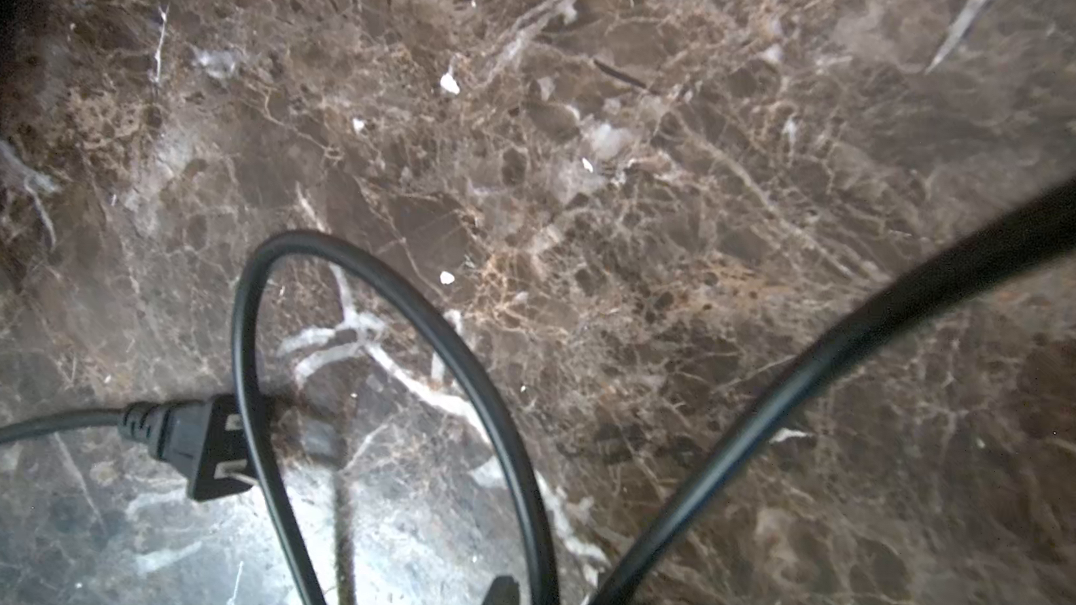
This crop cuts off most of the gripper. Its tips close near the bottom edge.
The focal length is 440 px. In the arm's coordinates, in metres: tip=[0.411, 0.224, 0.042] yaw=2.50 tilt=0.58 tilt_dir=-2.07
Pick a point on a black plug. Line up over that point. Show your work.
Black plug: pixel (189, 432)
Where the gripper would land: (558, 596)
Gap right in the image ≈ -0.104 m
Gap up in the image ≈ 0.031 m
Image right, in the arm's axes = (cos(yaw), sin(yaw)) = (cos(2.50), sin(2.50)) = (-0.801, 0.598)
Image up, in the arm's axes = (-sin(yaw), cos(yaw)) = (-0.598, -0.801)
Move = gap right · image right + gap up · image up = -0.104 · (-0.801, 0.598) + 0.031 · (-0.598, -0.801) = (0.065, -0.087) m
New position = tip + move = (0.411, 0.224) + (0.065, -0.087) = (0.476, 0.137) m
Length of the move = √(0.065² + (-0.087)²) = 0.109 m
Lined up before the move (within 0.02 m)? 0.109 ≥ 0.02, so no
